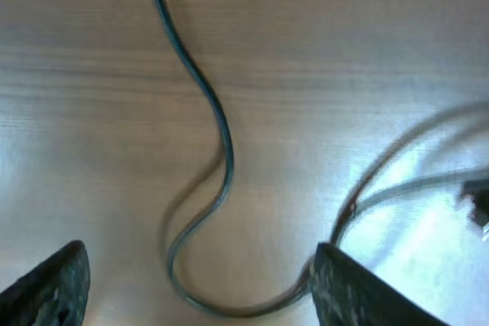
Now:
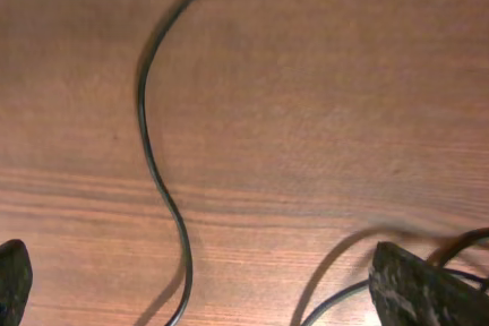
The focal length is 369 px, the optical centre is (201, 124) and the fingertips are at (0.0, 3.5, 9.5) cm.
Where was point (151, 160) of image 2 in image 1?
[171, 31]
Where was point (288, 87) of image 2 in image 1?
out of view
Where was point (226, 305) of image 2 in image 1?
[274, 183]
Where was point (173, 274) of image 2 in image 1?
[211, 154]
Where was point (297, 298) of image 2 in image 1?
[357, 176]
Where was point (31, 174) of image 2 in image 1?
[24, 52]
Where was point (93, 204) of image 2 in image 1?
[105, 82]
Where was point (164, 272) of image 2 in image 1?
[200, 152]
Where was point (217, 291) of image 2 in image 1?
[263, 170]
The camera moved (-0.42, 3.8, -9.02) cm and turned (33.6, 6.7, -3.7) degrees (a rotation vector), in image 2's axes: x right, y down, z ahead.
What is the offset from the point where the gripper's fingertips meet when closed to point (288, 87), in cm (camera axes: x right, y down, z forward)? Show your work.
Match in image 1: out of view, so can't triangulate
Depth ≈ 30.1 cm
Right of the camera = (x - centre x) · depth / focal length = (288 - 201) · 30.1 / 369 = 7.1 cm
Down from the camera = (y - centre y) · depth / focal length = (87 - 124) · 30.1 / 369 = -3.0 cm
From the fingertips = (right, down, depth) - fingertips = (7.1, -3.0, 30.1) - (0.0, 3.5, 9.5) = (7.1, -6.5, 20.6) cm
Is that point where the fingertips would close? no
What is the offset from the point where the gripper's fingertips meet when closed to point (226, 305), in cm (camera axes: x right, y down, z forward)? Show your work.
Match in image 1: (274, 183)
Lens distortion: small
Corrected for the turn = (274, 183) rotated by (-33.6, -6.7, 3.7) degrees = (232, 466)
Shift in y = 466 - 305 = 161 px
Pixels from centre = 466 - 124 = 342 px
Depth = (focal length · move down - pixels from centre · move ahead) / shift = (369 · 3.8 - 342 · (-9.02)) / 161 = (1402.2 - (-3084.84)) / 161 = 4487.04 / 161 = 27.9 cm
Right of the camera = (x - centre x) · depth / focal length = (226 - 201) · 27.9 / 369 = 1.9 cm
Down from the camera = (y - centre y) · depth / focal length = (305 - 124) · 27.9 / 369 = 13.7 cm
From the fingertips = (right, down, depth) - fingertips = (1.9, 13.7, 27.9) - (0.0, 3.5, 9.5) = (1.9, 10.2, 18.4) cm
Is that point where the fingertips would close? no
